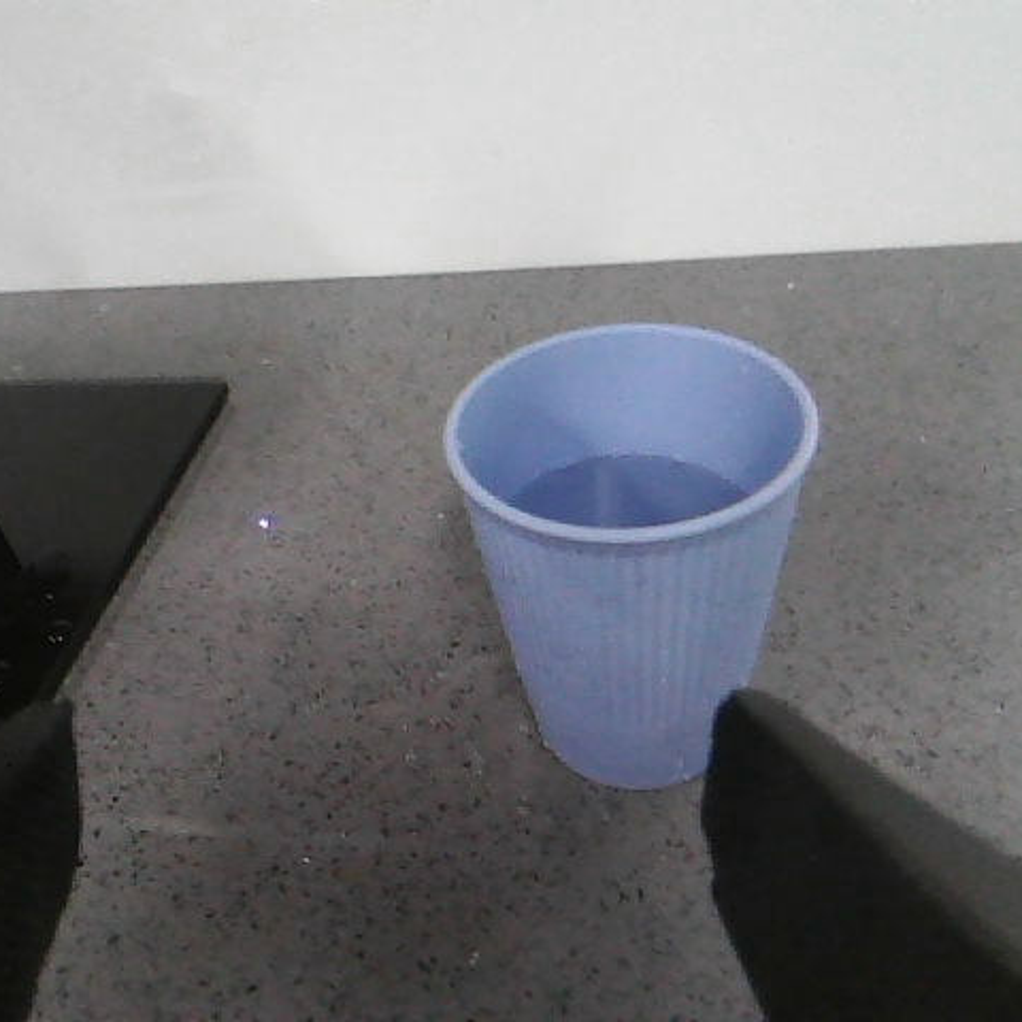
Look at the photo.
**Can you estimate how wide the pale blue ribbed cup actually is?**
7.3 cm

**Estimate depth: the pale blue ribbed cup.**
22.7 cm

**The pale blue ribbed cup — how long is it?**
11.8 cm

